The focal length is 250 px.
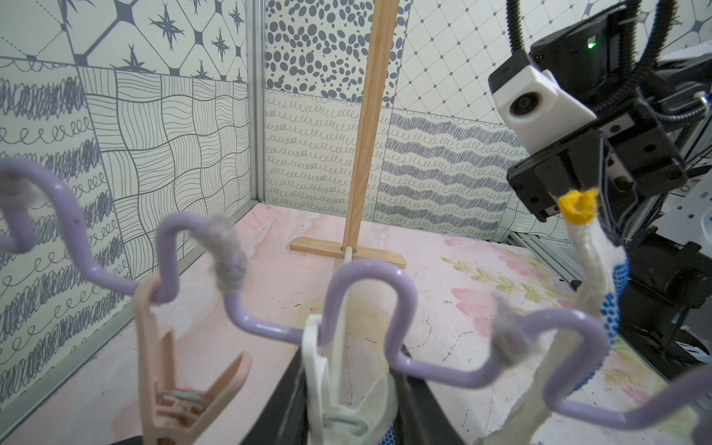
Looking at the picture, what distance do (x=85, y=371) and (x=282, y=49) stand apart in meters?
0.618

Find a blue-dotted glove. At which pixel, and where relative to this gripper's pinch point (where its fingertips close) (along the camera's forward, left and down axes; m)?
(585, 262), offset (0.047, -0.134, -0.026)

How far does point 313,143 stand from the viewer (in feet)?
2.165

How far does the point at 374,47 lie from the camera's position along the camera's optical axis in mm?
313

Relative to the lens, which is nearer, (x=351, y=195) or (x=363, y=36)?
(x=351, y=195)

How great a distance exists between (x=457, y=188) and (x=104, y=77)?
2.261ft

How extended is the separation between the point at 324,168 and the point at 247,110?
229mm

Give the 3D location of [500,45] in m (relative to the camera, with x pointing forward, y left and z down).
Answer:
(0.541, -0.324, -0.347)

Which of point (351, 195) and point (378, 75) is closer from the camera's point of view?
point (378, 75)

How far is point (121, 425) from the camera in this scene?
0.713ft

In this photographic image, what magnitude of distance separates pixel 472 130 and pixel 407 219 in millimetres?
268

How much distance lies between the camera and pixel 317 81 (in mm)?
601

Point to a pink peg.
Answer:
[161,378]

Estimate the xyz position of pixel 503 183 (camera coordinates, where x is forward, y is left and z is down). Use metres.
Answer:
(0.659, -0.403, -0.081)

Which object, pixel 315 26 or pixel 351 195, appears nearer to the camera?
pixel 351 195

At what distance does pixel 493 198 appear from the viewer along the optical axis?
0.677 metres

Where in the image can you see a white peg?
(331, 384)

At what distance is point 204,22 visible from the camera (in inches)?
16.50

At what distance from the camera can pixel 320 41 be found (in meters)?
0.568

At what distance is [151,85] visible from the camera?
0.331m
